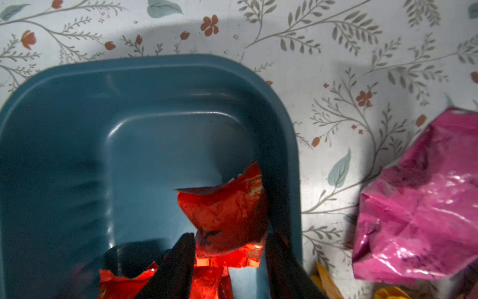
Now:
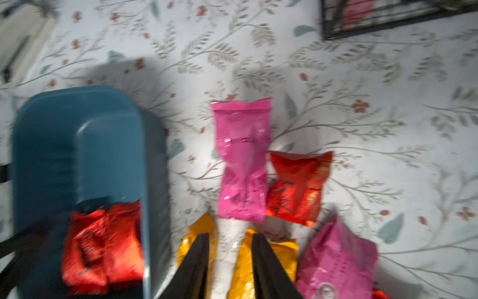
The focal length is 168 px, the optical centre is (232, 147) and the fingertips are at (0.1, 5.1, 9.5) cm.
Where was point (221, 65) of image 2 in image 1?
[354, 46]
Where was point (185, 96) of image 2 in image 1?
[291, 86]
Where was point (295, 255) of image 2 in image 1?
out of view
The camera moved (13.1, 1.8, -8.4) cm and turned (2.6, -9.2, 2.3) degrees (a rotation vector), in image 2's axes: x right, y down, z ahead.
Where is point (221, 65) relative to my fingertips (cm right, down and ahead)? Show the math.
Match in image 1: (354, 46)
Lens distortion: small
Without the rotation = (354, 46) rotated by (-2.6, 9.2, -2.3) degrees = (392, 37)
Disparity in x = 392 - 221 = 171 px
Pixels from centre = 392 - 232 = 160 px
Depth = (focal length * move right - pixels from centre * move ahead) / disparity = (168 * 13.1 - 160 * (-8.4)) / 171 = (2200.8 - (-1344)) / 171 = 3544.8 / 171 = 20.7 cm
Right of the camera ~ -1.3 cm
Down from the camera ~ -9.4 cm
Offset = (right, down, depth) - fingertips = (-1.3, -9.4, 20.7) - (0.1, 5.1, 9.5) = (-1.4, -14.5, 11.2) cm
Is that point where the fingertips would close? no
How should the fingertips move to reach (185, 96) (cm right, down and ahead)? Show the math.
Match in image 1: (291, 86)
Lens distortion: small
Without the rotation = (291, 86) rotated by (-2.6, 9.2, -2.3) degrees = (320, 87)
Disparity in x = 320 - 185 = 135 px
Pixels from centre = 320 - 232 = 88 px
Depth = (focal length * move right - pixels from centre * move ahead) / disparity = (168 * 13.1 - 88 * (-8.4)) / 135 = (2200.8 - (-739.2)) / 135 = 2940 / 135 = 21.8 cm
Right of the camera ~ -6.0 cm
Down from the camera ~ -6.2 cm
Offset = (right, down, depth) - fingertips = (-6.0, -6.2, 21.8) - (0.1, 5.1, 9.5) = (-6.1, -11.3, 12.3) cm
Is that point where the fingertips would close? no
